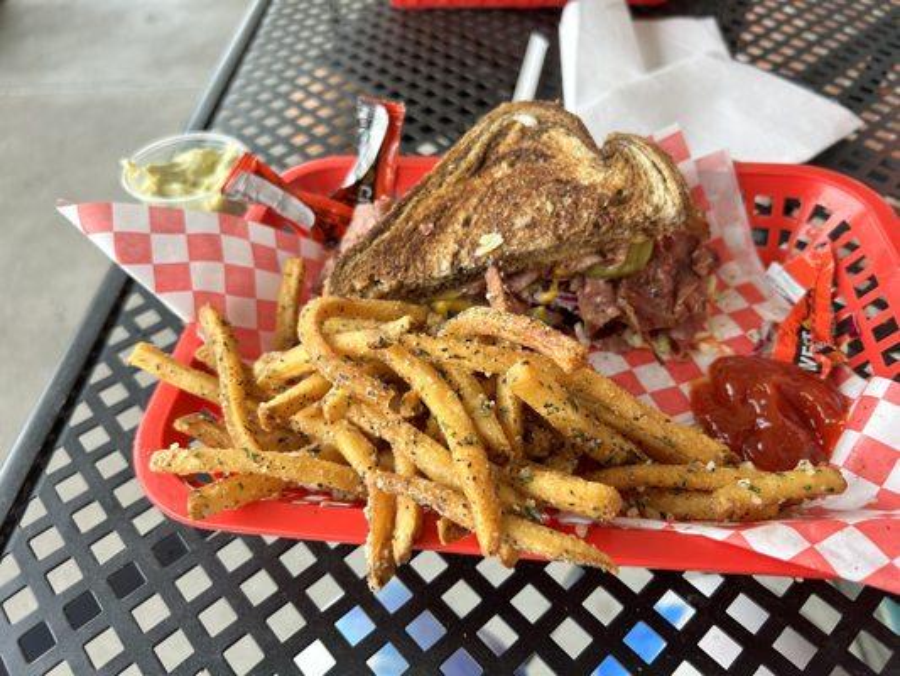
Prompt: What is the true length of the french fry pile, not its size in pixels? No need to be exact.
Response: 213 millimetres

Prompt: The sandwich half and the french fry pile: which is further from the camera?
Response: the sandwich half

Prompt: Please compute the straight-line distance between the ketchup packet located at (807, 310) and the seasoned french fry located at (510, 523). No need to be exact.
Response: 161 millimetres

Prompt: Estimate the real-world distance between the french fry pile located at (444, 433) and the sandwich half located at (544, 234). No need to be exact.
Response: 106 millimetres

